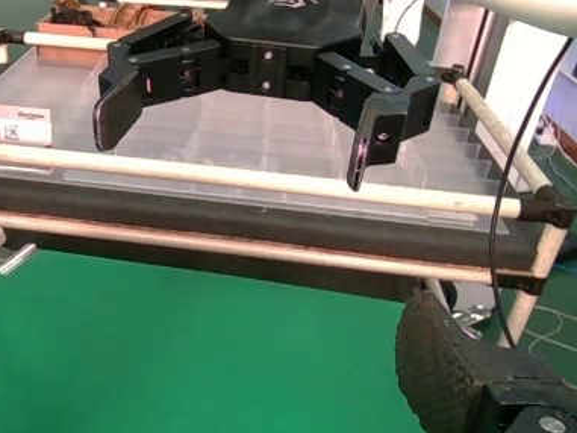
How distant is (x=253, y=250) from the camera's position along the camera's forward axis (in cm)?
100.1

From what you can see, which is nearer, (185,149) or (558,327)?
(185,149)

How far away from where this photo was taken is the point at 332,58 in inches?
12.50

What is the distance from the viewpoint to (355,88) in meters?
0.308

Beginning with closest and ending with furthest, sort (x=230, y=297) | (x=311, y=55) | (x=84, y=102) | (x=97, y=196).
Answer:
(x=311, y=55), (x=230, y=297), (x=97, y=196), (x=84, y=102)

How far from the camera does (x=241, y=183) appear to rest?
3.193 ft

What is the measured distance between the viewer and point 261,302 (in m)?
0.758

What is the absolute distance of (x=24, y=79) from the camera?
4.264 ft

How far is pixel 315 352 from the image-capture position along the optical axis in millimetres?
696

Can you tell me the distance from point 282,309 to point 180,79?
467 mm

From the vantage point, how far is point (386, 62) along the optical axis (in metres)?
0.338

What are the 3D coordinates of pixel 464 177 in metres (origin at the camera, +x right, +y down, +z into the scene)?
(0.282, -0.061, 1.183)

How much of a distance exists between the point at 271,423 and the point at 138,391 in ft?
0.416

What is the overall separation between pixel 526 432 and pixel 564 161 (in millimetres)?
3620

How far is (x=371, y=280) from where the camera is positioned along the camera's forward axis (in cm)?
108.3

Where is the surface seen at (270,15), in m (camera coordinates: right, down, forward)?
(-0.011, -0.097, 0.332)

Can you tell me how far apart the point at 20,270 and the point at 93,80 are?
0.718m

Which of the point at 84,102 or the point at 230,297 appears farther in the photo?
the point at 84,102

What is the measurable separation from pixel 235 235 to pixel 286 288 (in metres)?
0.236

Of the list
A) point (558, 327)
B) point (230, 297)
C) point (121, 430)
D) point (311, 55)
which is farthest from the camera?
point (558, 327)

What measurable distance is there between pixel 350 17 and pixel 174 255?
2.361ft

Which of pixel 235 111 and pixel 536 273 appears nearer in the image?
pixel 536 273

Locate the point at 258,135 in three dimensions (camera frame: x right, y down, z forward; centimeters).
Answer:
(-6.0, -14.6, 122.6)
